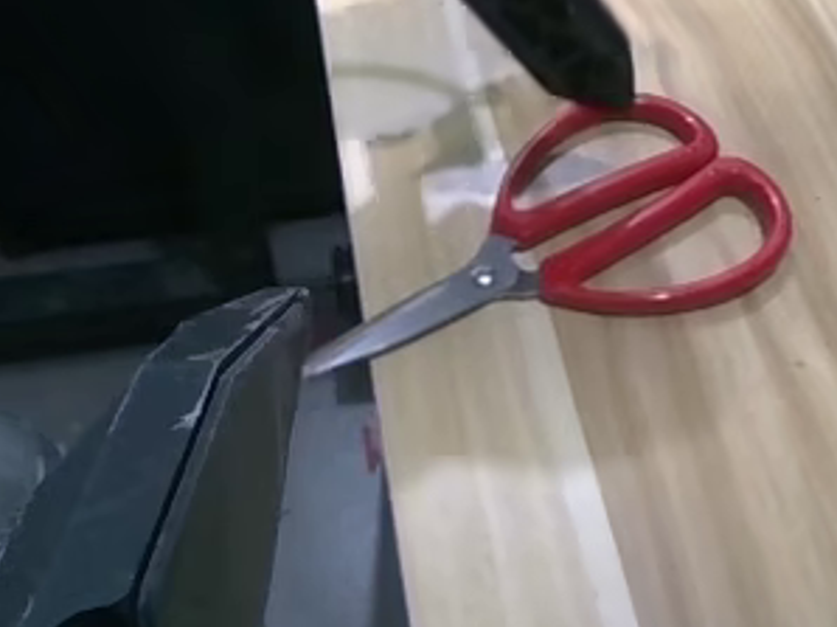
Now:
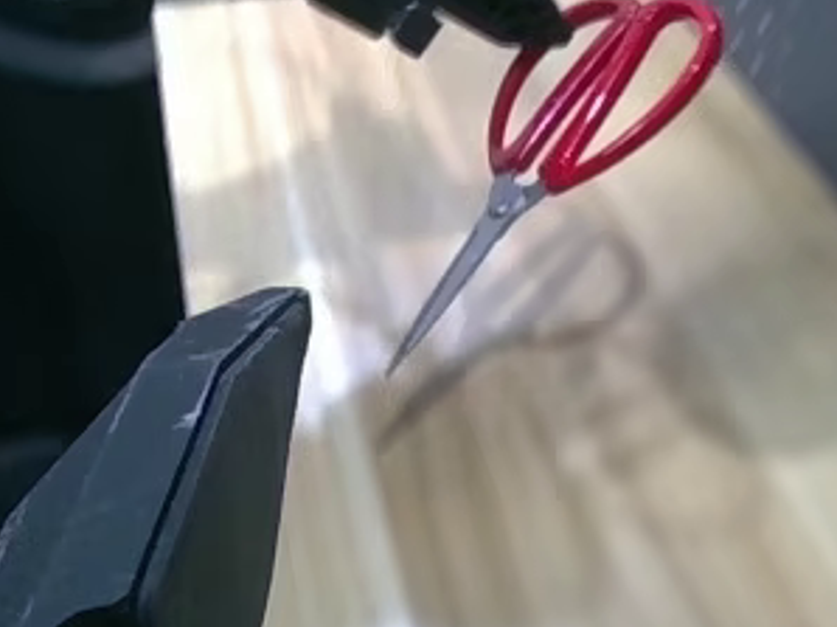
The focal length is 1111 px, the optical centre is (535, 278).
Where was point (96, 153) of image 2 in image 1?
out of view
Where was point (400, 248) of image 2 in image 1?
hidden
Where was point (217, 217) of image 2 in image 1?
[354, 18]
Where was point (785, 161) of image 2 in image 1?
out of view
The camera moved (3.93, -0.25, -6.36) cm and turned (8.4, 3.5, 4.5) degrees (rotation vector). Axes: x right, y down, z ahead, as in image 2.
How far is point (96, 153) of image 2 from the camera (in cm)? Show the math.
Same point in image 1: out of view, so can't triangulate
Estimated depth ≈ 88.0 cm
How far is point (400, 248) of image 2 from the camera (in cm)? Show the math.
Same point in image 1: hidden, so can't triangulate
Estimated depth ≈ 46.5 cm
